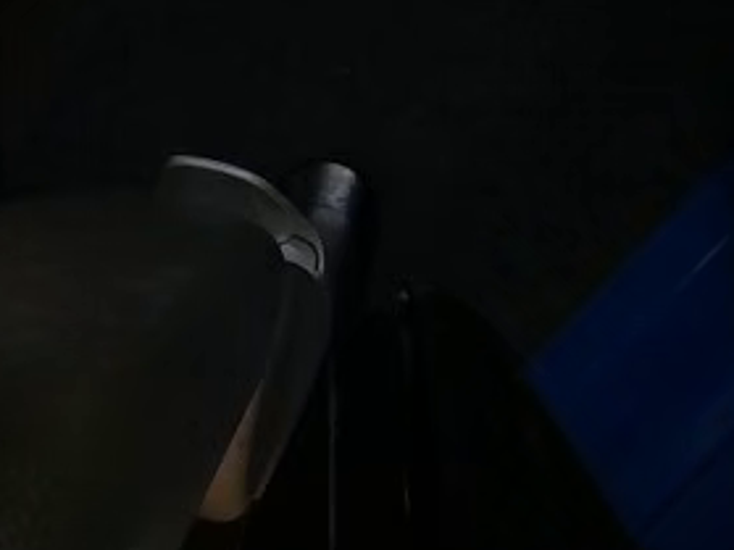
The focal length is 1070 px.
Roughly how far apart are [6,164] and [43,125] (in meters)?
0.034

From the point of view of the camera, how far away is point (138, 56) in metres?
0.633

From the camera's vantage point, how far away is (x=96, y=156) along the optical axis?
2.117ft

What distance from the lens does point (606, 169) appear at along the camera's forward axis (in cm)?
64.7

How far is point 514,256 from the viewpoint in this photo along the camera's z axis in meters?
0.663

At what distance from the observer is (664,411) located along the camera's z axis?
2.097ft

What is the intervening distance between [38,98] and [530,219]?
1.019ft

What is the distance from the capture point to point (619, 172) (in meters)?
0.647

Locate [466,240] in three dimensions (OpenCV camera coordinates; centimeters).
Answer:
(6.1, -2.2, 66.1)

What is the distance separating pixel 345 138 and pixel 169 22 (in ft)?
0.420

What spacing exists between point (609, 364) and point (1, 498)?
0.544m

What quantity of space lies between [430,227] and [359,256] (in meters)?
0.072

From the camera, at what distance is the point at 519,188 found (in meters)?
0.652

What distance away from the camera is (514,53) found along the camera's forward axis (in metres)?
0.629

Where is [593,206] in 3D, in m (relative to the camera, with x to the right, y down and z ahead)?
(0.136, -0.043, 0.653)

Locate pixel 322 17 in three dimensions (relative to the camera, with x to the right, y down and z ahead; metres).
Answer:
(-0.027, -0.155, 0.629)

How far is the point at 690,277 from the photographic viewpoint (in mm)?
620

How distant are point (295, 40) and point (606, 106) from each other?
0.190 m
